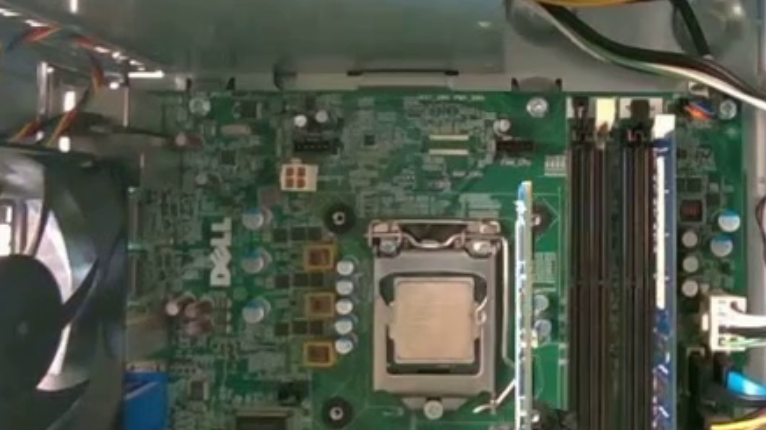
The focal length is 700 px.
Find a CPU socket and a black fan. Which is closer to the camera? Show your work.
CPU socket: pixel (441, 271), depth ≈ 26.4 cm
Black fan: pixel (23, 311), depth ≈ 17.4 cm
Comparison: 17.4 < 26.4
Closer to the camera: black fan
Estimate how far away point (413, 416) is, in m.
0.268
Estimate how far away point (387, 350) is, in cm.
26.4
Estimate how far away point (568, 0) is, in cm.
24.8
